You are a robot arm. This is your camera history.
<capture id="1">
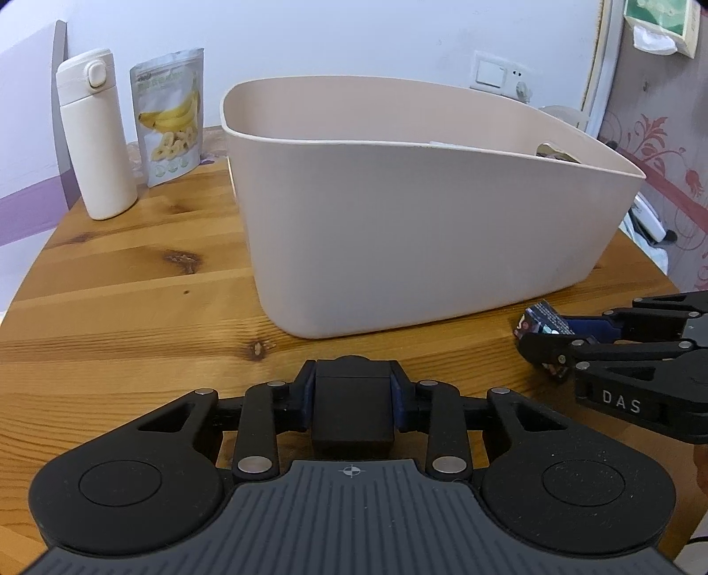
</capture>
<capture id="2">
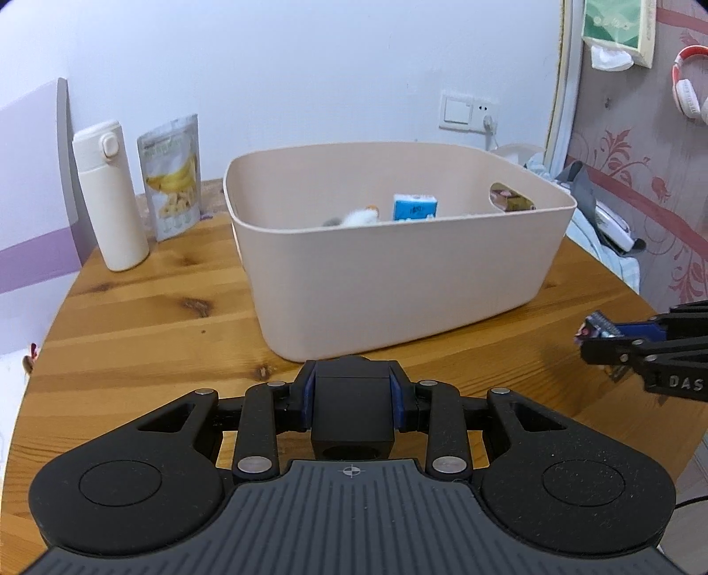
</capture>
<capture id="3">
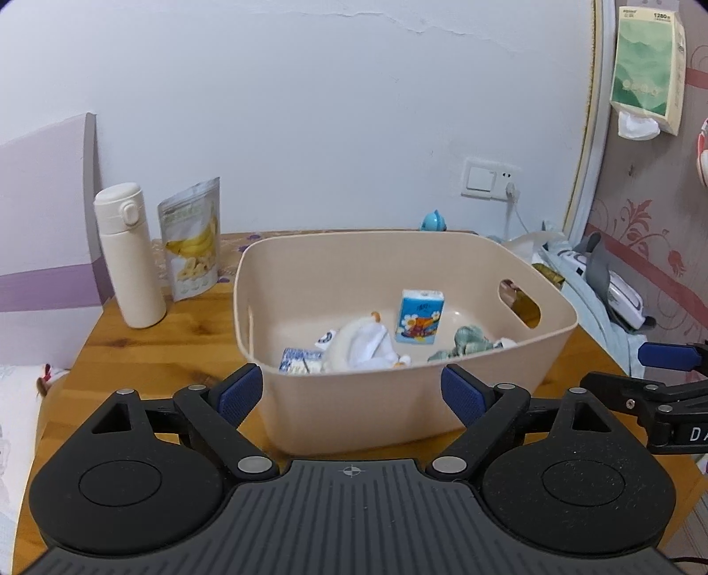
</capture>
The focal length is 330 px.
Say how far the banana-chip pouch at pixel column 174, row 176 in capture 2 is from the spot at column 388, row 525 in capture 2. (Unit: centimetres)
45.0 centimetres
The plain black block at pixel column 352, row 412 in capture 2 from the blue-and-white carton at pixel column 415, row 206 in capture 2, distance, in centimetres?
27.3 centimetres
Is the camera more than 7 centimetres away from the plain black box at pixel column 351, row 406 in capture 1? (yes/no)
Yes
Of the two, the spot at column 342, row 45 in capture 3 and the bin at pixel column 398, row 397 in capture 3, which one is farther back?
The spot at column 342, row 45 in capture 3
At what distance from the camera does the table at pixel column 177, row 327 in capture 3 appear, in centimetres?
38.1 centimetres
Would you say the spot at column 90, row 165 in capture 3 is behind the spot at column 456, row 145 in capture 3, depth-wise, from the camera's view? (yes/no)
No
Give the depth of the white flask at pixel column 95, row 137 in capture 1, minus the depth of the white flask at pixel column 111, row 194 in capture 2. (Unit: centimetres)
-6.7 centimetres
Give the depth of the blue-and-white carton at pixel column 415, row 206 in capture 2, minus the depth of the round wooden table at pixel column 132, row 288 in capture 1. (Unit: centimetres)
13.1 centimetres
